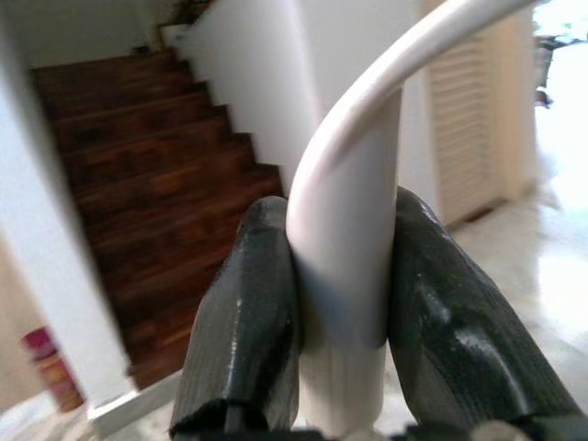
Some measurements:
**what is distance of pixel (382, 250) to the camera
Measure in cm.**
6.8 cm

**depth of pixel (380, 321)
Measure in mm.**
75 mm

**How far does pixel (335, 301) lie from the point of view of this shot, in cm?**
7.0 cm

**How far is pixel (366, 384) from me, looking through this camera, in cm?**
8.3 cm

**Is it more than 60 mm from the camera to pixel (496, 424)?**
yes

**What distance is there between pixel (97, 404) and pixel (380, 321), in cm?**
121.7 cm

